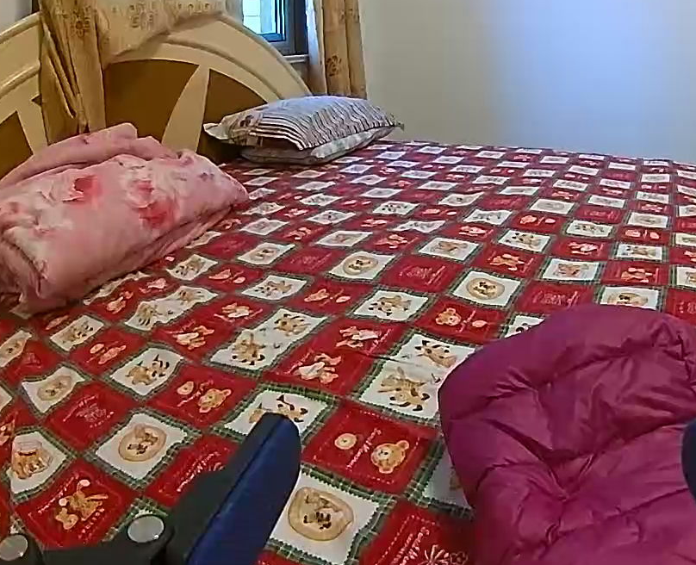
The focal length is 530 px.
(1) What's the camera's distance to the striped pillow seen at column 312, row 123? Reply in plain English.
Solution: Along the camera's viewing axis, the striped pillow seen at column 312, row 123 is 150.0 centimetres out.
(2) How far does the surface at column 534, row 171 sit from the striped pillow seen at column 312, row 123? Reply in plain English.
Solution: The straight-line distance between the striped pillow seen at column 312, row 123 and the surface at column 534, row 171 is 65.1 centimetres.
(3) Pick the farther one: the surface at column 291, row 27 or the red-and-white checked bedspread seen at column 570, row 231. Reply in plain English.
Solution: Measured from the camera, the farther of the surface at column 291, row 27 and the red-and-white checked bedspread seen at column 570, row 231 is the surface at column 291, row 27.
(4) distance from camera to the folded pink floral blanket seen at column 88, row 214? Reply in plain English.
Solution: The depth of the folded pink floral blanket seen at column 88, row 214 is 79.1 centimetres.
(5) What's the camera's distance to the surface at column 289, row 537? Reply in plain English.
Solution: The camera is separated from the surface at column 289, row 537 by 35.2 centimetres.
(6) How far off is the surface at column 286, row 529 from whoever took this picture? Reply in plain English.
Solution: The surface at column 286, row 529 sits 35.9 centimetres from the camera.
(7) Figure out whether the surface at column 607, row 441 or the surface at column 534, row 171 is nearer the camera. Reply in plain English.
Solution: The nearer to the camera, of the surface at column 534, row 171 and the surface at column 607, row 441, is the surface at column 607, row 441.
